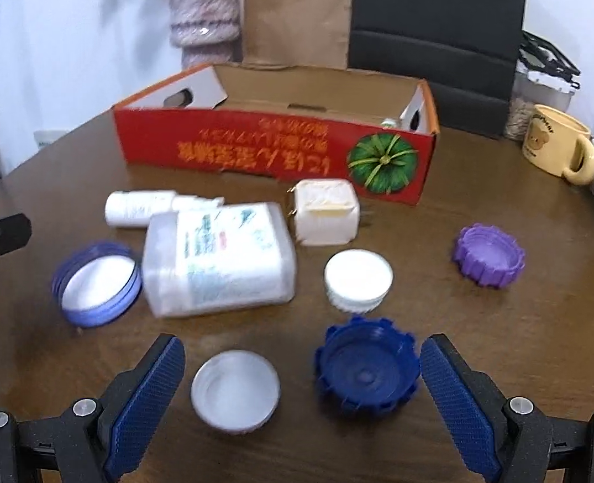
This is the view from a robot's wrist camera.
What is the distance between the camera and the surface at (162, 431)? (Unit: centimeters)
~13.9 cm

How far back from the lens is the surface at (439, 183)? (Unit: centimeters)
~32.2 cm

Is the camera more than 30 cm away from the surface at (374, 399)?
No

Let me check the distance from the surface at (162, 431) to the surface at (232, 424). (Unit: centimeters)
~4.1 cm

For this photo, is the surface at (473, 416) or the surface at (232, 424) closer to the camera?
The surface at (473, 416)

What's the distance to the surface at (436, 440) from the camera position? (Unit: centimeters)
~13.6 cm

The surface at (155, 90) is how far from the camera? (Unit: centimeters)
~36.7 cm

